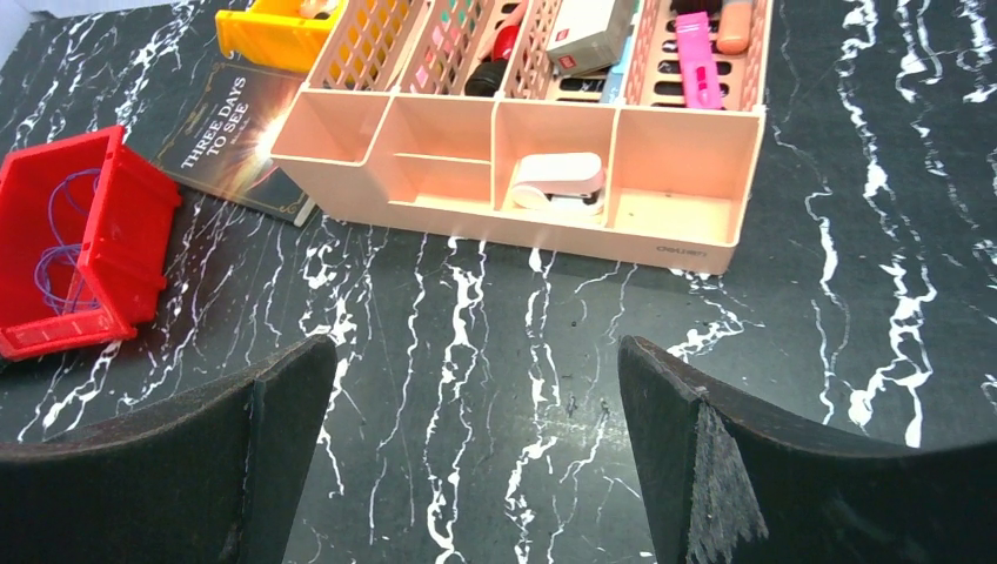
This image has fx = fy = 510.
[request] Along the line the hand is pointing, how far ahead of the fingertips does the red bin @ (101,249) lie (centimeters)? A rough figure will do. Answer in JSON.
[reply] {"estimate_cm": 20}
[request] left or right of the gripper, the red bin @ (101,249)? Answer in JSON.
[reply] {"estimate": "left"}
